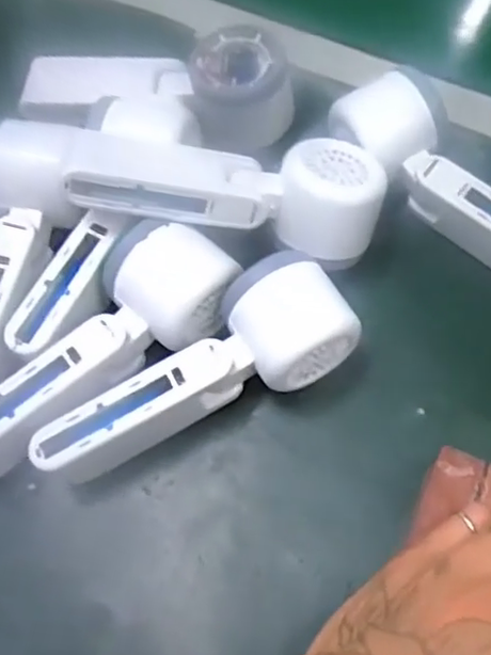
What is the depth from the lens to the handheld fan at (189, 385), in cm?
33.9
